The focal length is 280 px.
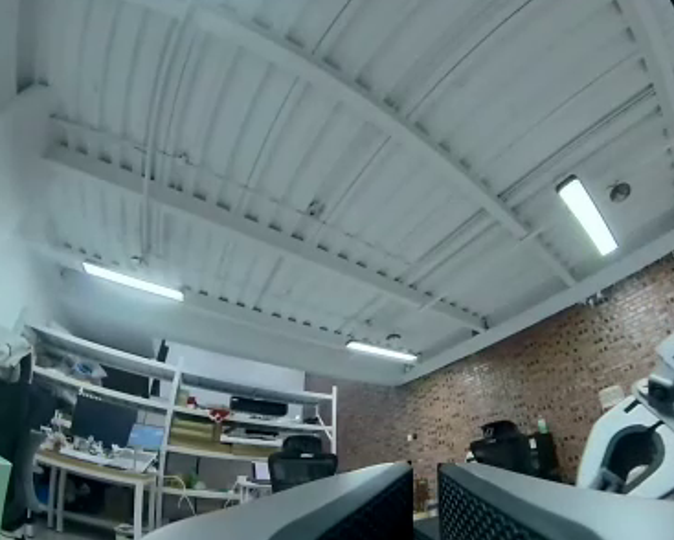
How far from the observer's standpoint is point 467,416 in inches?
136.36

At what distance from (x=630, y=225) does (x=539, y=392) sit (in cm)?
243.0

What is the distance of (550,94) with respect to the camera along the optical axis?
1519 mm

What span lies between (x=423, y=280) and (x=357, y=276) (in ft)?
2.751

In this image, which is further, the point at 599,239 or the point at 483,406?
the point at 483,406

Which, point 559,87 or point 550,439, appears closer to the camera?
point 559,87

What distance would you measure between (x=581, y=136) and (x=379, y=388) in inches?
221.37

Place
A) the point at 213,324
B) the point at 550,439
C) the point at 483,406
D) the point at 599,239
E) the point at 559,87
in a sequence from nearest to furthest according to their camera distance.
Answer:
the point at 559,87 → the point at 599,239 → the point at 550,439 → the point at 483,406 → the point at 213,324

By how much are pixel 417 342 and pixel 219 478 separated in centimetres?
360.0

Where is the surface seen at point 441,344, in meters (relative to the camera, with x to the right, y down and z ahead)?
(1.816, 1.307, 4.545)

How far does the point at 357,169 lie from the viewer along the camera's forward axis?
2.325 m

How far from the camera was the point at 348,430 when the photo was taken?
591.0 cm

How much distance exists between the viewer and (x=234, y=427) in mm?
3041

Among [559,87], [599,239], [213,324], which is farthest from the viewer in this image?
[213,324]

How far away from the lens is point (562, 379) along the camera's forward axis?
7.930 feet

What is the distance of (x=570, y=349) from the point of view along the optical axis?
97.71 inches

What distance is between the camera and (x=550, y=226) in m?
2.367

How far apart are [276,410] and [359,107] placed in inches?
134.34

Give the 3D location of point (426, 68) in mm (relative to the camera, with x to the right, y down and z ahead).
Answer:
(491, -1365, 1651)

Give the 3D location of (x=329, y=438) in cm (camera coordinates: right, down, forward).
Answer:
(-21.0, 218.2, 333.0)

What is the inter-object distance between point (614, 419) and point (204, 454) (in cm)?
356.0

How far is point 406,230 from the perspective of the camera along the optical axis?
2760 mm

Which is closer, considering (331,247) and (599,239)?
(599,239)
